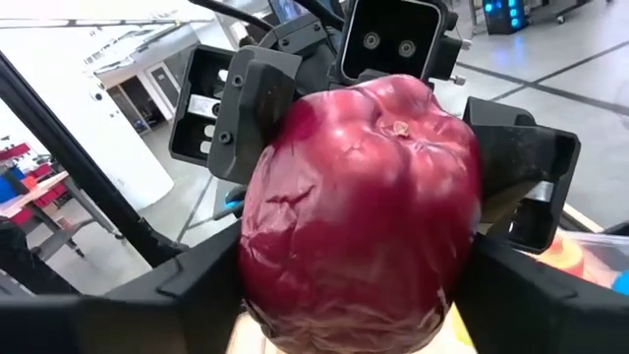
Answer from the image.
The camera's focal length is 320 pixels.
[INFO] pixel <190, 206> range from camera: 11.3 ft.
[INFO] est. distance pixel <190, 206> to pixel <21, 199>: 4.9 ft.
[INFO] pixel <21, 199> camera depth: 9.7 ft.
[INFO] pixel <92, 229> camera depth: 13.4 ft.
[INFO] pixel <288, 136> camera range: 0.3 ft.
[INFO] true distance pixel <383, 138> to pixel <92, 229>: 16.3 ft.
[INFO] nearer to lens (pixel <383, 138> / pixel <139, 157>): Pixel <383, 138>.
[INFO] distance from pixel <217, 339> to pixel <288, 136>: 0.2 ft.
